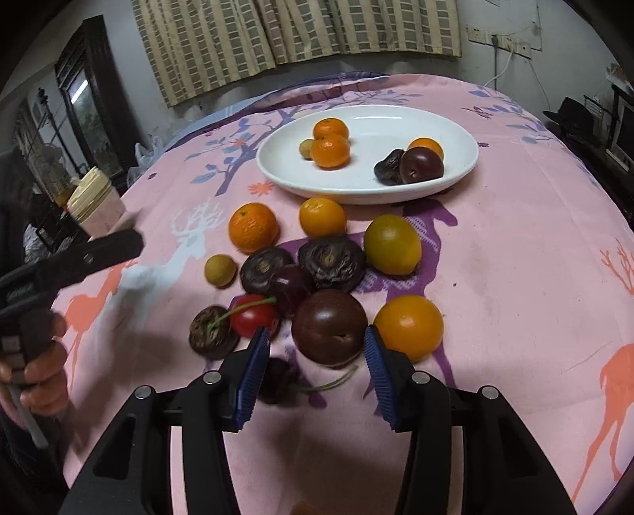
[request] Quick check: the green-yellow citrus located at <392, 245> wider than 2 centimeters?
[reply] yes
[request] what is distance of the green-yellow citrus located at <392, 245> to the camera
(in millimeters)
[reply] The camera is 146 millimeters from the green-yellow citrus located at <392, 245>.
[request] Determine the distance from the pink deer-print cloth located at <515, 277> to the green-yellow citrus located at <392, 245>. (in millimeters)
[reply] Roughly 101 millimeters in a straight line.
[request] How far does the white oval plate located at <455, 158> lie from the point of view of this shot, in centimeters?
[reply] Roughly 22.4 centimeters from the viewpoint.
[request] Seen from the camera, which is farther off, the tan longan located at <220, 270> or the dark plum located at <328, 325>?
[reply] The tan longan, by depth.
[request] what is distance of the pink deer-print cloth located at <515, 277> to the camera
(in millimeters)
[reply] 136 millimeters, roughly.
